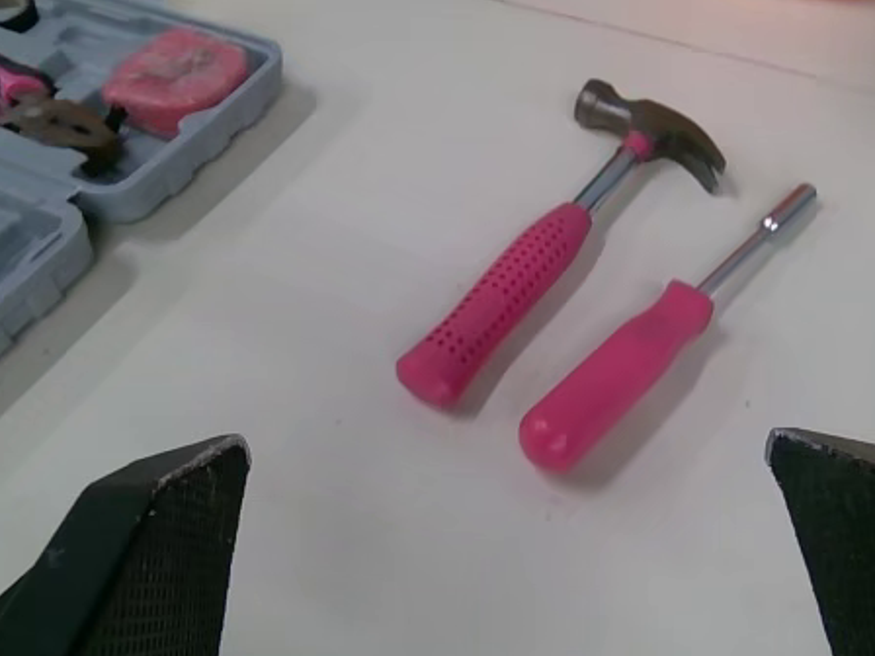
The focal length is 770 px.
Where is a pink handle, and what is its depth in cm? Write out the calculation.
Pixel: (618, 375)
Endpoints: (594, 354), (640, 400)
Span in the image = sqrt((640 - 594)^2 + (400 - 354)^2) = 65 px
True span: about 2.0 cm
Distance from the camera = focal length * true span / span in the image = 770 * 2.0 / 65 = 23.7 cm
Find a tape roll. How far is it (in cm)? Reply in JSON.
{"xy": [4, 6], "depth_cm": 39.2}
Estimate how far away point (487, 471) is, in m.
0.236
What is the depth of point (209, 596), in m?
0.086
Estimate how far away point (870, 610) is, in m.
0.080
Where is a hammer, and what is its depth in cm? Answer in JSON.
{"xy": [438, 368], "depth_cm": 24.6}
